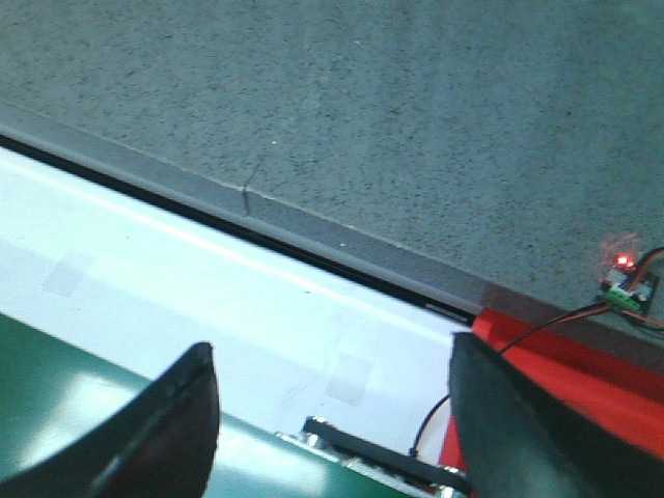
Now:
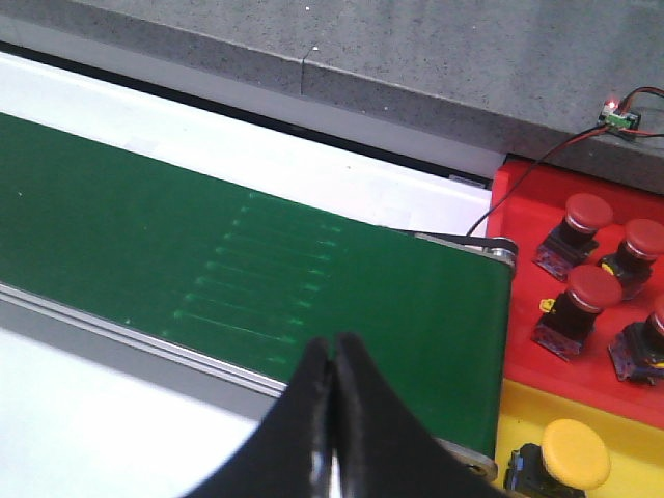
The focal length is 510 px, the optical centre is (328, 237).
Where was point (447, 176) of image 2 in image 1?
[423, 305]
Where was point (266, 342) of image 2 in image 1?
out of view
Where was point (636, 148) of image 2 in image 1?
[644, 337]
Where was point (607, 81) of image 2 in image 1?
[624, 214]
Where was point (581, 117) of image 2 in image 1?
[579, 281]
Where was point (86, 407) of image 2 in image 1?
out of view
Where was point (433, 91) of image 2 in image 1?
[394, 238]
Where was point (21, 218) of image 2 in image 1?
out of view
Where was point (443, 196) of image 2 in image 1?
[412, 339]
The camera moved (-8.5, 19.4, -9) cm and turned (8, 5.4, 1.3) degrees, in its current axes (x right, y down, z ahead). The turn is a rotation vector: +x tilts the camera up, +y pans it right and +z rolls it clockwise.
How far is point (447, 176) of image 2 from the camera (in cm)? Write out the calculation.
Match in image 1: (423, 305)
Lens distortion: small
Corrected for the turn = (423, 305) rotated by (-8, -5.4, -1.3) degrees = (378, 376)
Shift in y = 376 - 176 = 200 px
Pixels from centre = 376 - 237 = 139 px
Depth = (focal length × move down - pixels from centre × move ahead) / shift = (510 × 19.4 - 139 × (-9)) / 200 = (9894 - (-1251)) / 200 = 11145 / 200 = 55.7 cm
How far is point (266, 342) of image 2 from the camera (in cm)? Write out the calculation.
Match in image 1: out of view, so can't triangulate
Depth by eye ≈ 32.3 cm
